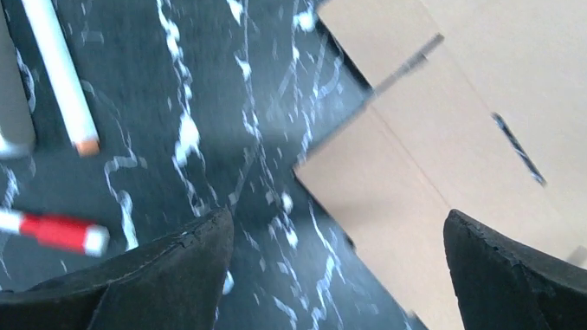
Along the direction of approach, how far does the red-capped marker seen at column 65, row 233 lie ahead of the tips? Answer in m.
0.019 meters
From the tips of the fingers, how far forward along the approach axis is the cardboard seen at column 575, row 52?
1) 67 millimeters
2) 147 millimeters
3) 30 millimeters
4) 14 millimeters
2
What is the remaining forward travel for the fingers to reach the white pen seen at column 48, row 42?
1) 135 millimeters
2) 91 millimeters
2
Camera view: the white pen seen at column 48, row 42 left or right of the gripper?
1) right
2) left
2
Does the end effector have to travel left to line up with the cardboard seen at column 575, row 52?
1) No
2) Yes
1
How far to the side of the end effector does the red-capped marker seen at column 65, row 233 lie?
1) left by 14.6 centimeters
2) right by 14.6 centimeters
1
